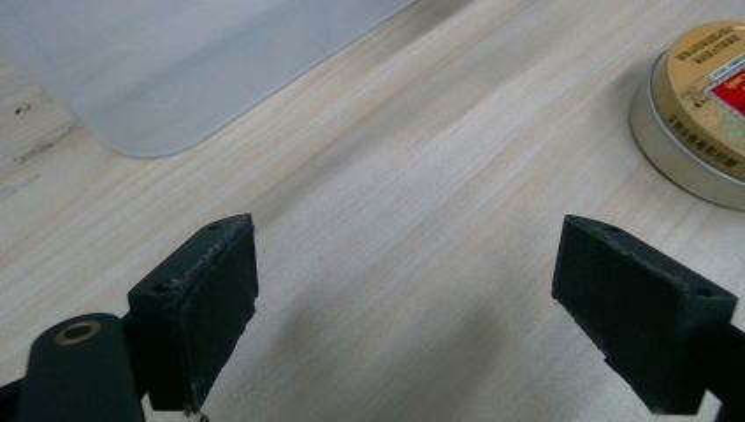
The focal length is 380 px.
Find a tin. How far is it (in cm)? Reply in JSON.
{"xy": [703, 109], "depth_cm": 12.3}
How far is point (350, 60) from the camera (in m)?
0.165
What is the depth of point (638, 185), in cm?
13.8
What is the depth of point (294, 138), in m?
0.147
